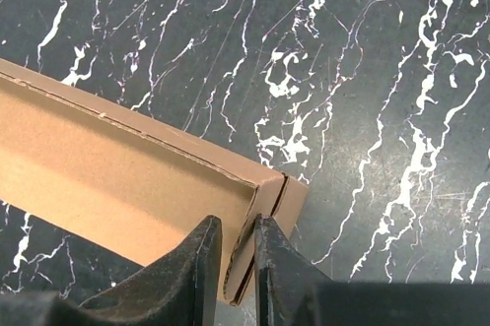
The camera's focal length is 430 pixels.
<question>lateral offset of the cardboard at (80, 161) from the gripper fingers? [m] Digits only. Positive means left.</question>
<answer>0.070</answer>
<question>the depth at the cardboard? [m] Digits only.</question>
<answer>0.190</answer>
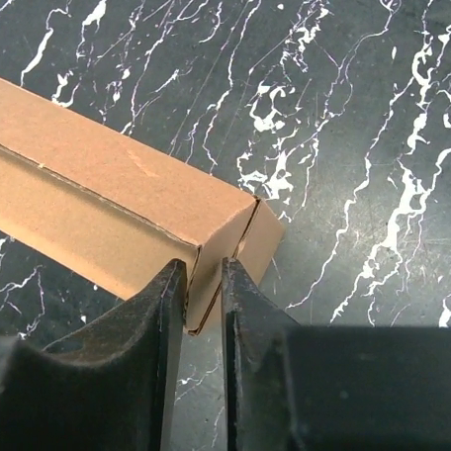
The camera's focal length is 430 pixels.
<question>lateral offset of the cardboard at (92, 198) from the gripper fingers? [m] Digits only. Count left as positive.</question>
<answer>0.045</answer>
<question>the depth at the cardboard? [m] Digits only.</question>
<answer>0.174</answer>
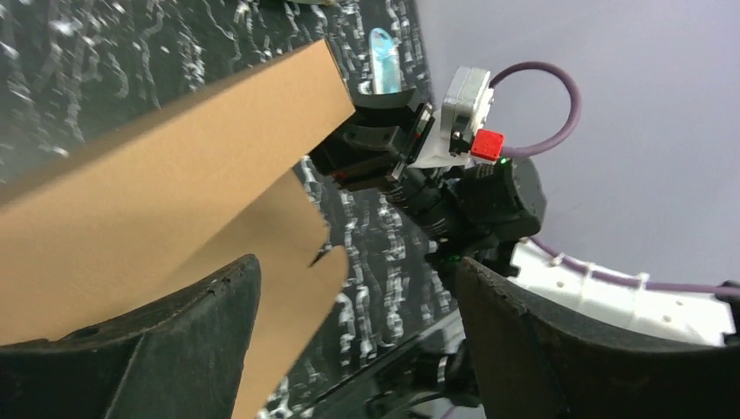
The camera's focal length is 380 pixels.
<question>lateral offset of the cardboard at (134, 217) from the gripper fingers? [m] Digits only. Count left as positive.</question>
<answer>0.109</answer>
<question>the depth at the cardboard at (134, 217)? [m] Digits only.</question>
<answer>0.183</answer>
